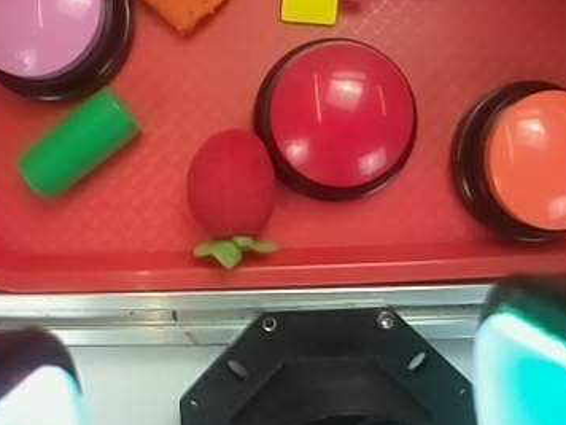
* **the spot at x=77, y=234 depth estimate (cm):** 31
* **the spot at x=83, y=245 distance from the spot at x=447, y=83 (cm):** 24
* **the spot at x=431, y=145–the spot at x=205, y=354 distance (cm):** 18
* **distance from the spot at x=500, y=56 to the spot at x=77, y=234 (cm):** 28
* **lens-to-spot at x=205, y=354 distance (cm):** 32
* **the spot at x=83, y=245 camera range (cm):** 31
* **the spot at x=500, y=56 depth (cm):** 32
